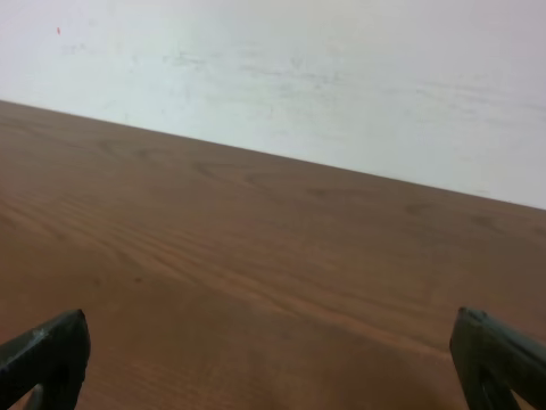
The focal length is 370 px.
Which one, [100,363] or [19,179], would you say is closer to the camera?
[100,363]

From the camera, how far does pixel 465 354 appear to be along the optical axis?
0.089 m

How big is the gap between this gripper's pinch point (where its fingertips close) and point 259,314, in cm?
24.5

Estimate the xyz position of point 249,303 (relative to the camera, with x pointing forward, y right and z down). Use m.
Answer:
(0.343, -0.022, 0.091)

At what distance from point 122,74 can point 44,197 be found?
0.319m

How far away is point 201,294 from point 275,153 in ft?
1.181

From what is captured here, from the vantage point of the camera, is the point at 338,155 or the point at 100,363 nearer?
the point at 100,363

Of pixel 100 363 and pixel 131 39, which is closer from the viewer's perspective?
pixel 100 363

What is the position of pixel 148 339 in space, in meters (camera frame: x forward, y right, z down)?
(0.299, -0.102, 0.110)

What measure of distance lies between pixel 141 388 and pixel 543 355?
26.2cm

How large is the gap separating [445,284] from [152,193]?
0.379 meters

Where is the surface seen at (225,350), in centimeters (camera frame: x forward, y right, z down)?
(29.6, -3.8, 11.6)

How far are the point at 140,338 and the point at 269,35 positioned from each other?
18.50 inches

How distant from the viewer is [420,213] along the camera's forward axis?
0.510 metres

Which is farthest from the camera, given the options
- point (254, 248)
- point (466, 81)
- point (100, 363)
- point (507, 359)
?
point (466, 81)

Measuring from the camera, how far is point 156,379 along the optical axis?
10.59 inches

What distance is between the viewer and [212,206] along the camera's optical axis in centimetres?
48.8

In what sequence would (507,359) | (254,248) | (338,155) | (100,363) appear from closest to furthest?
(507,359)
(100,363)
(254,248)
(338,155)

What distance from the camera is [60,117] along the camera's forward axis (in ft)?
2.496

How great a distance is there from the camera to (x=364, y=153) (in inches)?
23.61

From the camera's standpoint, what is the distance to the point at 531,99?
489 mm

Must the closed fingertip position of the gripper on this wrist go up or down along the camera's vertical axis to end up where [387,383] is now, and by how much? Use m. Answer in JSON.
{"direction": "down", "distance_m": 0.101}

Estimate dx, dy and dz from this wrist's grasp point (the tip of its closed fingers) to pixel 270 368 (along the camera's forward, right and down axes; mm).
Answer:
(190, -1, 91)

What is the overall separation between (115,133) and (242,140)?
24.8 centimetres

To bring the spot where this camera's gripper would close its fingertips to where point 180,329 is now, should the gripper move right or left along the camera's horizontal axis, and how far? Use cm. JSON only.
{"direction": "left", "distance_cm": 7.7}

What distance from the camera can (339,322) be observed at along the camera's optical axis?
330 mm

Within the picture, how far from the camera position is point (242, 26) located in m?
0.577
